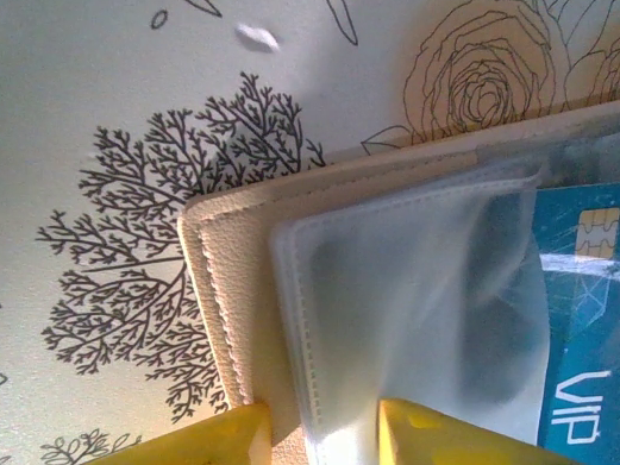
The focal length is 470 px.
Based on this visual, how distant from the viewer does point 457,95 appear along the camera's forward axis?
0.09 meters

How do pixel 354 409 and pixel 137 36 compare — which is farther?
pixel 354 409

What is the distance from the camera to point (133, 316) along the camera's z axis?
79mm

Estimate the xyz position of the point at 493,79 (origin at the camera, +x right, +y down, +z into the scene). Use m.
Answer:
(0.036, -0.030, 0.092)

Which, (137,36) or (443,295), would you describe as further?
(443,295)

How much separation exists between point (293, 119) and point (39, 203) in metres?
0.04

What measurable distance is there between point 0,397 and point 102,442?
1.9cm

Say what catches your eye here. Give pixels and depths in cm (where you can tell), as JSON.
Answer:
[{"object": "clear plastic sleeve", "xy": [405, 289]}, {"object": "card holder", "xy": [233, 266], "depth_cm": 8.0}]

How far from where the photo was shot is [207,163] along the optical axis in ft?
0.25

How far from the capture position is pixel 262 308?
0.274 feet

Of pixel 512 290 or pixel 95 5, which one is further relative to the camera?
pixel 512 290

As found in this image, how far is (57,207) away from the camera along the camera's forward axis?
0.231 feet

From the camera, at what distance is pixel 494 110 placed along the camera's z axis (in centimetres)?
9.4

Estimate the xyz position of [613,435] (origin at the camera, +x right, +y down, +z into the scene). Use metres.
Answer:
(0.073, 0.049, 0.108)

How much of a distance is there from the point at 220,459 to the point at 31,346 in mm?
36

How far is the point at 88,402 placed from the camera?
8.0 centimetres

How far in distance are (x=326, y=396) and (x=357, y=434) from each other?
0.045 feet

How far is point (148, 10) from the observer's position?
0.07 meters
